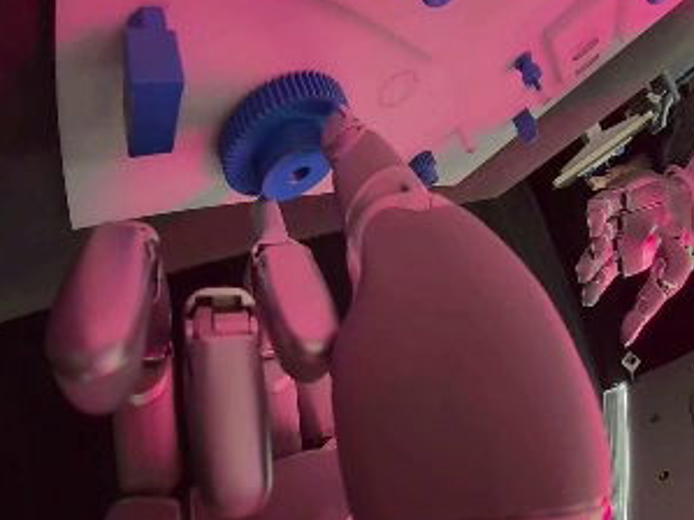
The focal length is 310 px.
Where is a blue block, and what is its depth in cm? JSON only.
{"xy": [154, 82], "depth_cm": 5.8}
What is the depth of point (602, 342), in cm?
209.5
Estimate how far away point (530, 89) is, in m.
0.226
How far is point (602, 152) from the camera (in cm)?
121.1
